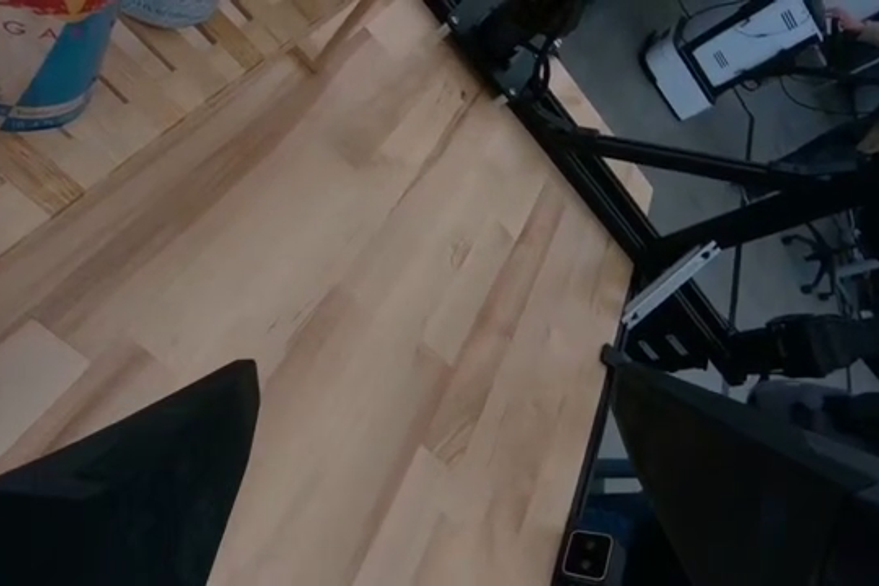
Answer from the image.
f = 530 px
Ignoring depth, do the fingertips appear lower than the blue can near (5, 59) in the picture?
Yes.
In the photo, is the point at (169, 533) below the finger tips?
Yes.
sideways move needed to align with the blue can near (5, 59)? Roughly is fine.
Best guess: 12 cm left.
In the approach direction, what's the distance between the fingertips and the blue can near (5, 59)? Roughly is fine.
6 cm ahead.
